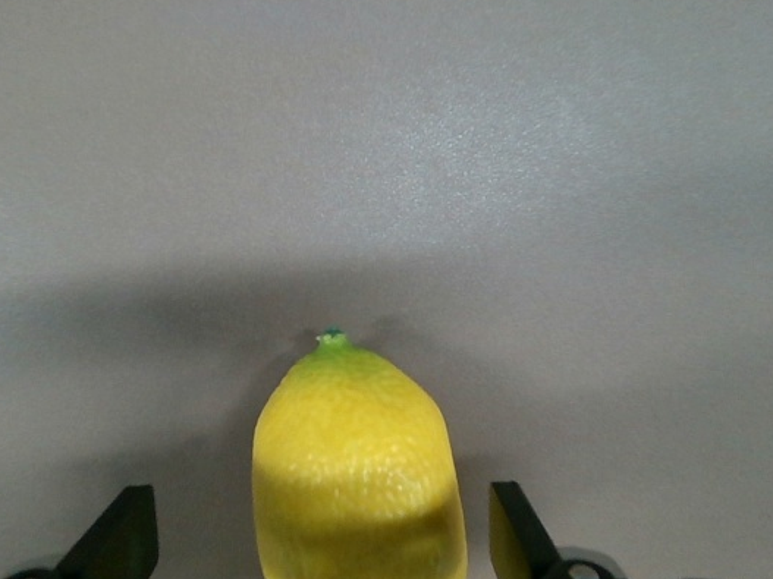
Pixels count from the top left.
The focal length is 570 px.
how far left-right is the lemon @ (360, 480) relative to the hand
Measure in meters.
0.010 to the right
